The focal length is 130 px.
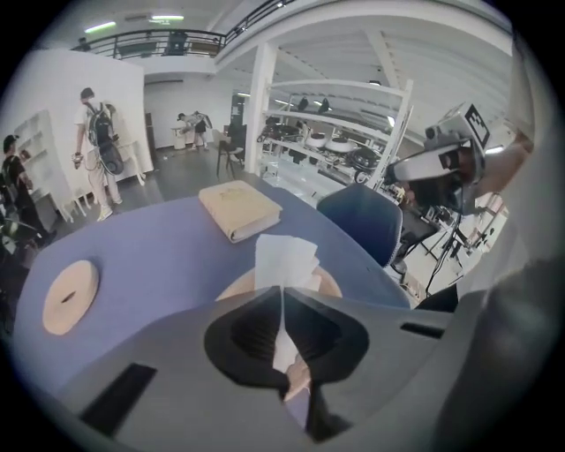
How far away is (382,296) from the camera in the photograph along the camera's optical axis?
24.4 cm

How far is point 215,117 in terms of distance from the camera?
379.2 cm

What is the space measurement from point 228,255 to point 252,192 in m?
0.212

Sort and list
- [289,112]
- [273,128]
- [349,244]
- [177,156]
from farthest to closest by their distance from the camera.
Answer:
[177,156]
[273,128]
[289,112]
[349,244]

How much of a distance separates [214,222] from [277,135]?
78.55 inches

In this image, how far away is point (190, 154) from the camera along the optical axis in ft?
10.006

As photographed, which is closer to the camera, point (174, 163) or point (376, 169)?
point (376, 169)

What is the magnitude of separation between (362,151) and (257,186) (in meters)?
1.598

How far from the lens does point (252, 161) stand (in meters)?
2.360

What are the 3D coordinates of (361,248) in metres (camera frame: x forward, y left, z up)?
(0.361, -0.244, -0.078)

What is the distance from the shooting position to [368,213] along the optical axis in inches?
21.70

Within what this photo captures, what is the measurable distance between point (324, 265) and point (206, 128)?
16.243 feet

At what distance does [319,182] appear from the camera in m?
1.934

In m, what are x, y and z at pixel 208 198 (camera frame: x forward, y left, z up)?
(0.347, 0.203, 0.069)

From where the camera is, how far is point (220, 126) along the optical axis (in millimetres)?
4111

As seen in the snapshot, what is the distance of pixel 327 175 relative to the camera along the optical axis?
2.166 metres

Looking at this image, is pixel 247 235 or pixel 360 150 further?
pixel 360 150

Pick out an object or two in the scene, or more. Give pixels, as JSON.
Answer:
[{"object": "box", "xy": [234, 287]}, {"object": "tissue", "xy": [284, 260]}]
